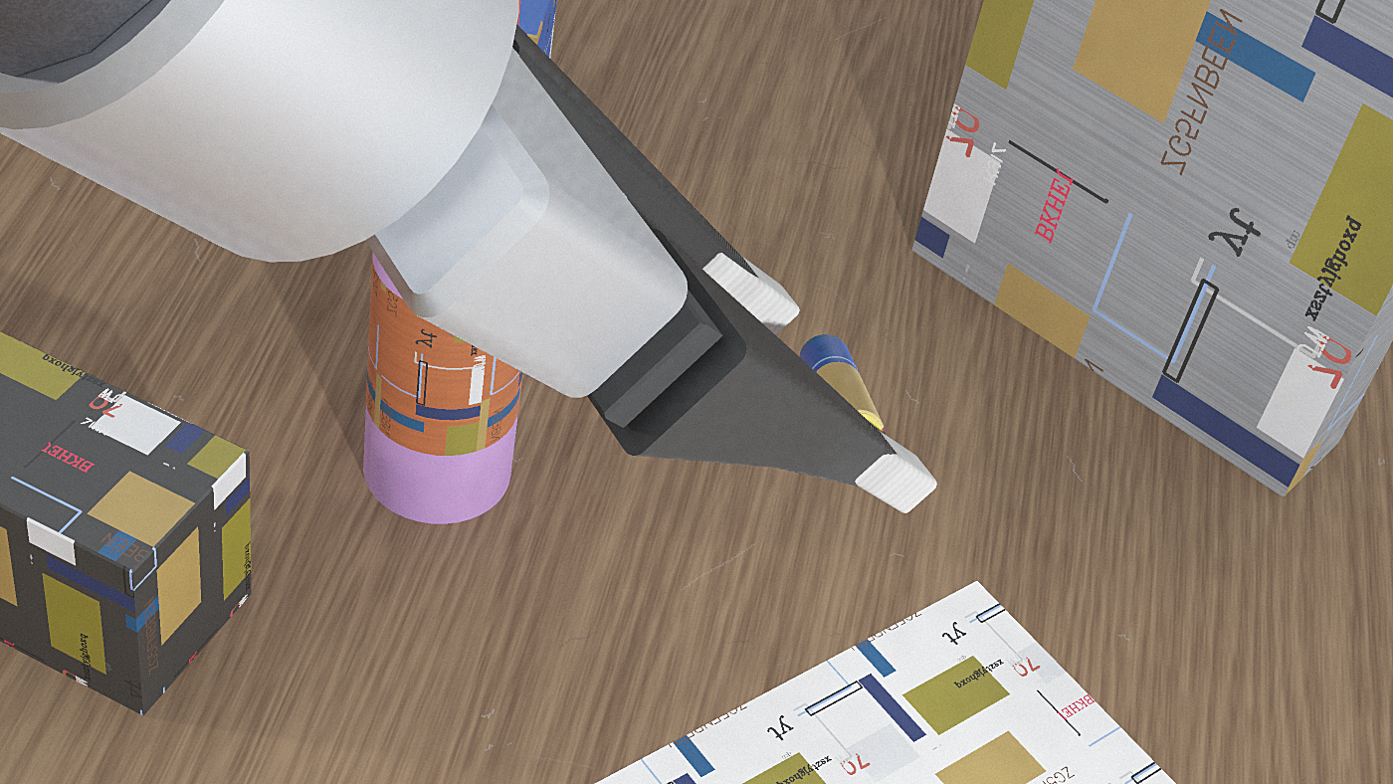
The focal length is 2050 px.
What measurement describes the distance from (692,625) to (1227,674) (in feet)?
0.711

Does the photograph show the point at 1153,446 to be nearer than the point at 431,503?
No

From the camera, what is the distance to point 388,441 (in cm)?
79.2

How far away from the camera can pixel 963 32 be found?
3.665ft

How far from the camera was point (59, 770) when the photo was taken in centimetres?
71.2

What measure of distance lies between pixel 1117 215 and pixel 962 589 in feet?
0.593

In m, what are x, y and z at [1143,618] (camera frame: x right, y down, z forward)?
(0.182, 0.092, 0.834)

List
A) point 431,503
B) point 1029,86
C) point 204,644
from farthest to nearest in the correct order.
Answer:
point 1029,86 > point 431,503 > point 204,644

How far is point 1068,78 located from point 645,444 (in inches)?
24.35

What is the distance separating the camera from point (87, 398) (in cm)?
72.7

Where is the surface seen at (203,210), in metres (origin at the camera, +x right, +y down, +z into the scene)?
(-0.059, -0.022, 0.247)

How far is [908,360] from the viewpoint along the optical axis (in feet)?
3.030

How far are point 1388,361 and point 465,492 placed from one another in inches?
17.88

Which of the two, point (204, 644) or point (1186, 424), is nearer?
point (204, 644)

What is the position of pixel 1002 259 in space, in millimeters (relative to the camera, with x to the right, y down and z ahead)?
(141, -61, 941)

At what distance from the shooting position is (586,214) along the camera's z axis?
260 millimetres

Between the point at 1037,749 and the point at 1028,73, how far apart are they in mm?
292

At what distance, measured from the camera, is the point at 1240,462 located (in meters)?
0.902

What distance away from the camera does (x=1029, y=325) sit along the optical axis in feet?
3.114

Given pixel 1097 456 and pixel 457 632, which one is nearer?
pixel 457 632

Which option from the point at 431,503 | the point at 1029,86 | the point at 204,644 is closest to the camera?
the point at 204,644

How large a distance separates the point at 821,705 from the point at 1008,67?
29.5cm

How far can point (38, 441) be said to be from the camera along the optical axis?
0.710 metres
